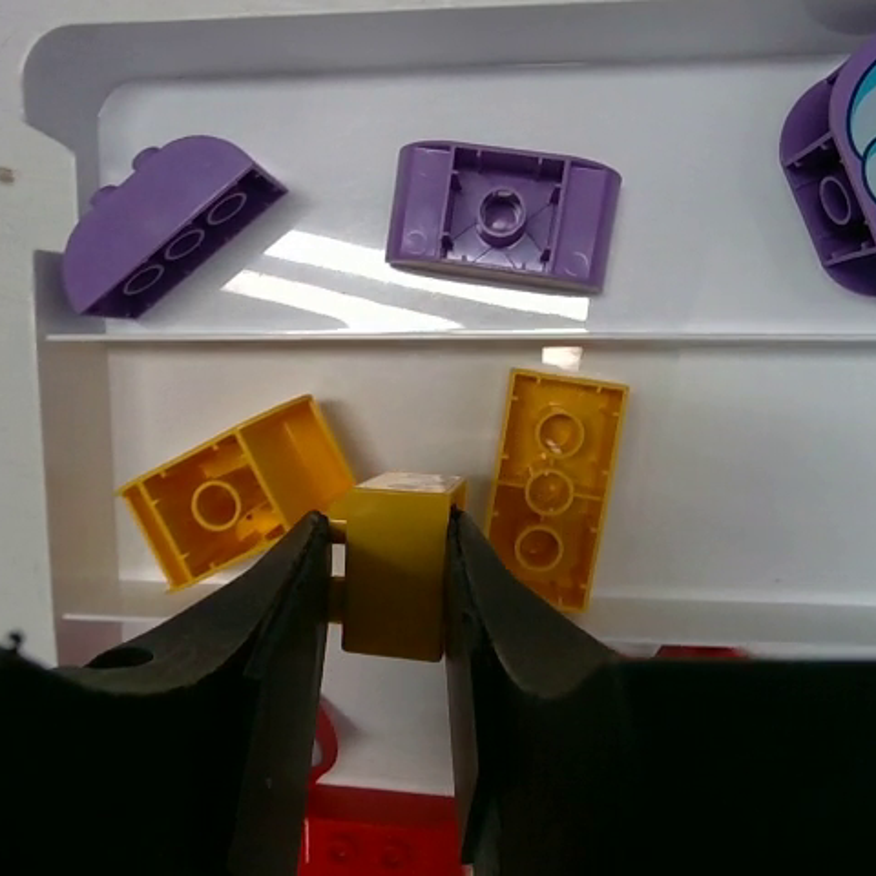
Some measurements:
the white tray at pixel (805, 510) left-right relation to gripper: right
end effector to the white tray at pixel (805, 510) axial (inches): 1.5
